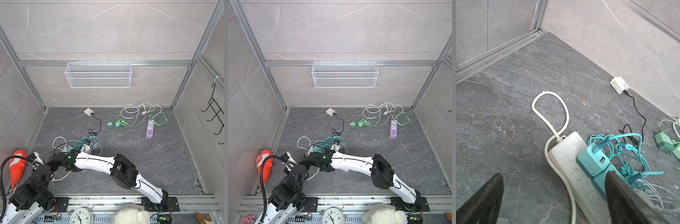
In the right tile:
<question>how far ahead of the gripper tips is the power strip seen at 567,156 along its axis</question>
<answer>11.4 cm</answer>
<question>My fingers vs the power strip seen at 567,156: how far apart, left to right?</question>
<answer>right 2.5 cm</answer>
